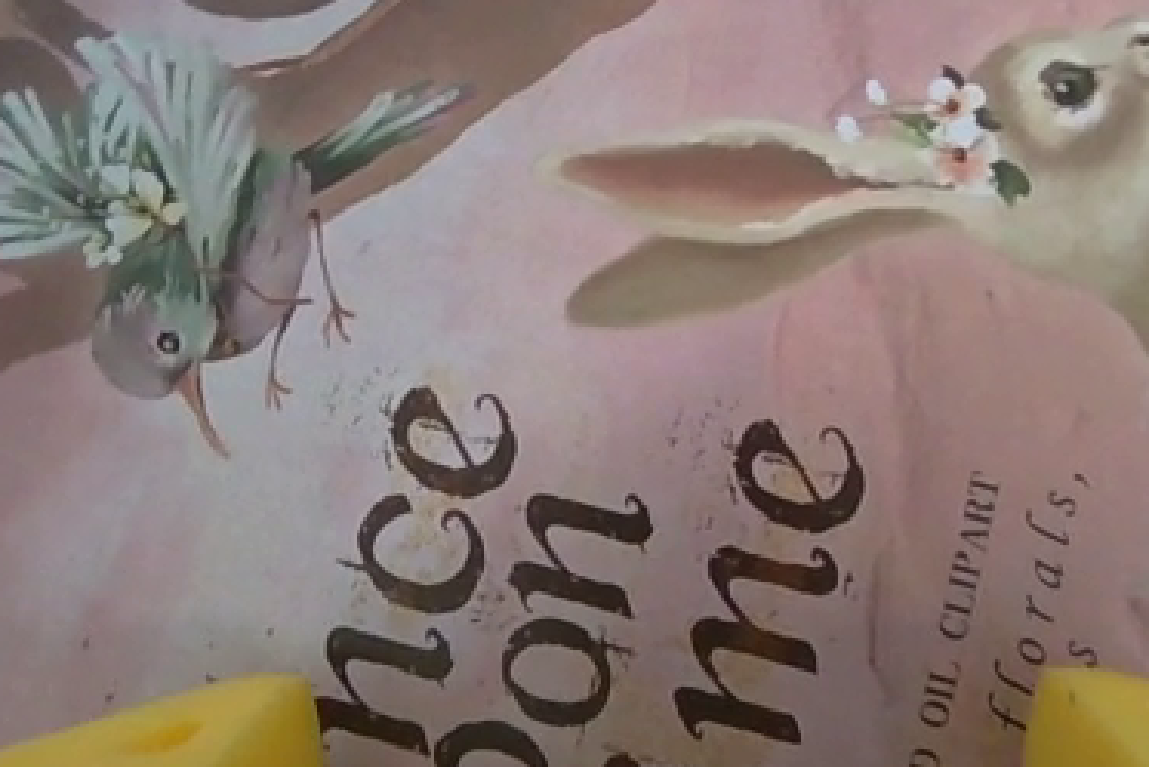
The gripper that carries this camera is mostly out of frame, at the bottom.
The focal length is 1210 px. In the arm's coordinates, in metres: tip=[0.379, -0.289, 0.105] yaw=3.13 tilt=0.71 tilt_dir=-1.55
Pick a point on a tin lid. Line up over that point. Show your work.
Tin lid: pixel (623, 309)
Where the gripper would land: (673, 738)
Error right in the image ≈ -0.003 m
Error up in the image ≈ 0.033 m
Image right, in the arm's axes = (cos(yaw), sin(yaw)) = (cos(3.13), sin(3.13)) = (-1.000, 0.012)
Image up, in the arm's axes = (-sin(yaw), cos(yaw)) = (-0.012, -1.000)
Move = error right × image right + error up × image up = -0.003 × (-1.000, 0.012) + 0.033 × (-0.012, -1.000) = (0.003, -0.033) m
Target = tip + move = (0.379, -0.289) + (0.003, -0.033) = (0.382, -0.322) m
Length of the move = √(0.003² + (-0.033)²) = 0.033 m
Lined up before moving (within 0.02 m)? 0.033 ≥ 0.02, so no
